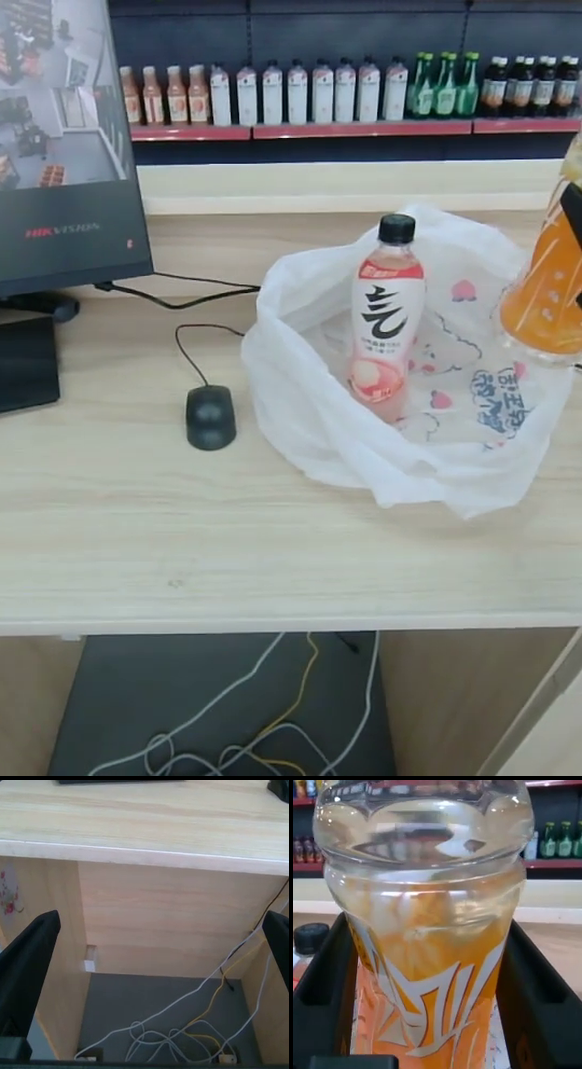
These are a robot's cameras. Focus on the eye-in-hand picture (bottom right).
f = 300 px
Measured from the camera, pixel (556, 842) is 1.69 metres away.
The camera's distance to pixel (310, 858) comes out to 1.76 metres.
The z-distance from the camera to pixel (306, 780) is 1.57 metres.
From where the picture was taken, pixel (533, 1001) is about 0.08 metres away.
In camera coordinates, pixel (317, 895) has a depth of 0.44 metres.
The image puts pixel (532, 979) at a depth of 0.09 metres.
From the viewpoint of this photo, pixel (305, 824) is 1.83 metres away.
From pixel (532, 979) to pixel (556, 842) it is 1.76 metres.
